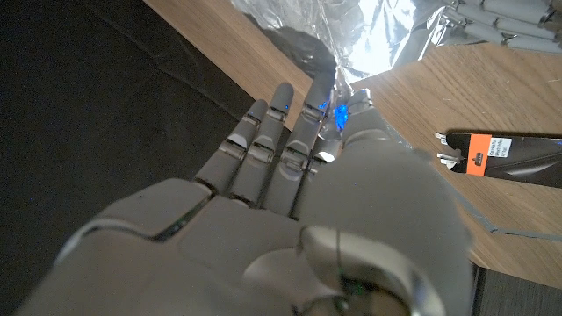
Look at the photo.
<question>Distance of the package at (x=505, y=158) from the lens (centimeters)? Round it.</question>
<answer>26</answer>
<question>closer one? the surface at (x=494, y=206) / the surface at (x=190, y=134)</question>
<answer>surface at (x=494, y=206)</answer>
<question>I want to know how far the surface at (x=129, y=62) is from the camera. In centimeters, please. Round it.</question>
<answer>49</answer>
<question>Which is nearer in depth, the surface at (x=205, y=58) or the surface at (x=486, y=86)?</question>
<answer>surface at (x=486, y=86)</answer>
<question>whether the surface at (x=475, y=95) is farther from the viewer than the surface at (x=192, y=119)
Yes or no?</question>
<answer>no</answer>
